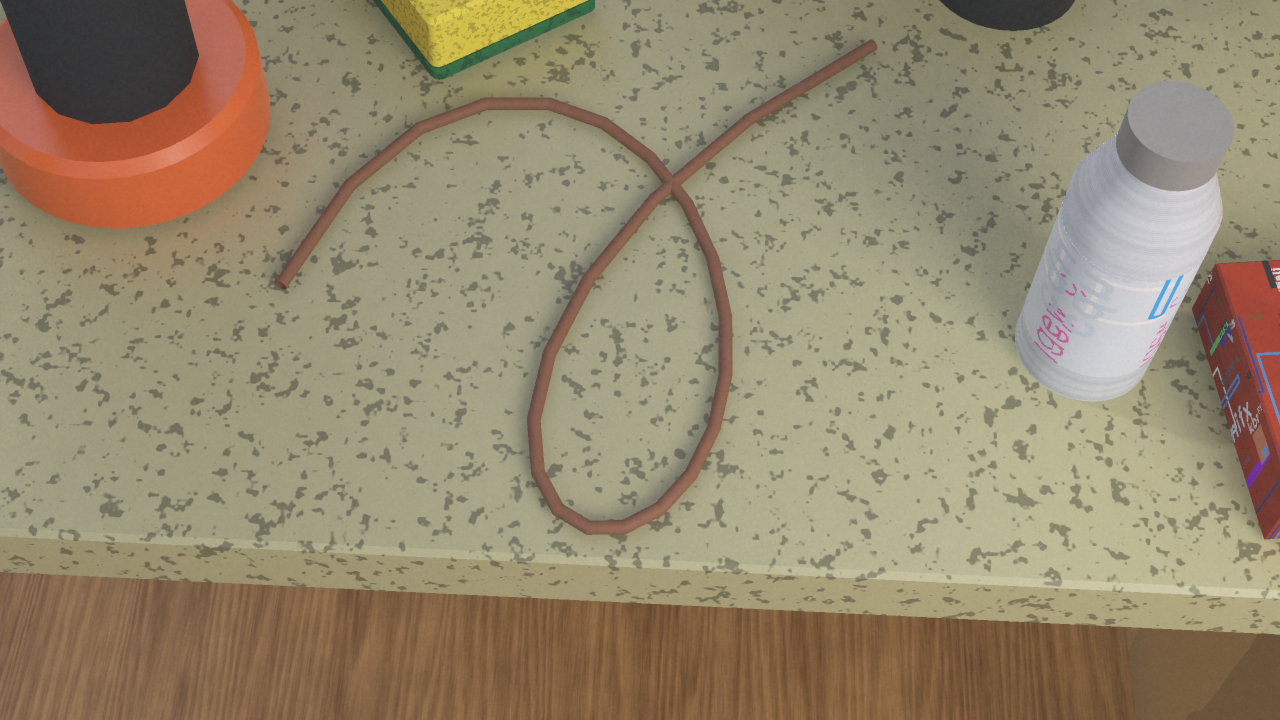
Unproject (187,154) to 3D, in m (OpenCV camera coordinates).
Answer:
(-0.151, -0.068, 0.586)

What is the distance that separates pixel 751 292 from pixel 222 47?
0.201 metres

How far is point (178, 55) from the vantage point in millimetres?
585

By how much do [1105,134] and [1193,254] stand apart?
0.137m

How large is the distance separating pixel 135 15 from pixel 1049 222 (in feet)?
1.040

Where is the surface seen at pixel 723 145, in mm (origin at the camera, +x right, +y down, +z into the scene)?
(30, -77, 631)

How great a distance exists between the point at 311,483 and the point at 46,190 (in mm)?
140

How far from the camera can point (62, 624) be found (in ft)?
4.314

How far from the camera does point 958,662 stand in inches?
51.99

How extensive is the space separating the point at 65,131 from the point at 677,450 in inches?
9.04

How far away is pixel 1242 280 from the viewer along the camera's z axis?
22.66 inches

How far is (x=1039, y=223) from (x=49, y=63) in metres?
0.339

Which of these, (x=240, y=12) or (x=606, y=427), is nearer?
(x=606, y=427)

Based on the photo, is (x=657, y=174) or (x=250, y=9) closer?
(x=657, y=174)

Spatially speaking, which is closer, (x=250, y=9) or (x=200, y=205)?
(x=200, y=205)

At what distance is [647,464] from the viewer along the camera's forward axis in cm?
56.4

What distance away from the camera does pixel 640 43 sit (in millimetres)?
661

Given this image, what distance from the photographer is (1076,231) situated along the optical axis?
0.526 meters

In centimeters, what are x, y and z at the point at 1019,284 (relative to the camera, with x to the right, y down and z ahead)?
(13.1, -2.6, 60.6)

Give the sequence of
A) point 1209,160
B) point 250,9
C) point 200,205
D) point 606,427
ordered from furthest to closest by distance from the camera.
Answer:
1. point 250,9
2. point 200,205
3. point 606,427
4. point 1209,160

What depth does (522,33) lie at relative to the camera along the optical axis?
655 mm

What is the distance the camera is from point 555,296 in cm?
59.8

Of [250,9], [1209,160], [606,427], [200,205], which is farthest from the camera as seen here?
[250,9]
